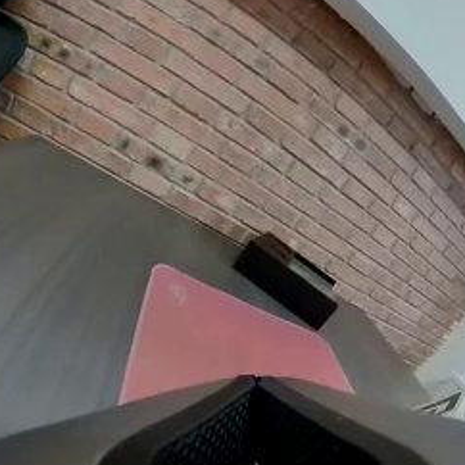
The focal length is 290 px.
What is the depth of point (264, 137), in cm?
73.5
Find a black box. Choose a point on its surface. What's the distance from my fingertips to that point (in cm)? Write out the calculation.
Where the fingertips would meet: at (271, 371), depth ≈ 11.0 cm
Black box: at (269, 264), depth ≈ 64.0 cm
Forward = object depth - fingertip depth = 64.0 - 11.0 = 53.0 cm
Right of the fingertips ≈ 3.2 cm
Down from the fingertips ≈ 0.3 cm
Distance = √(forward² + right² + down²) = √(53.0² + 3.2² + 0.3²) = 53.1 cm
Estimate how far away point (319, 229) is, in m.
0.871
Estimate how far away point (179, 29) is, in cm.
59.5
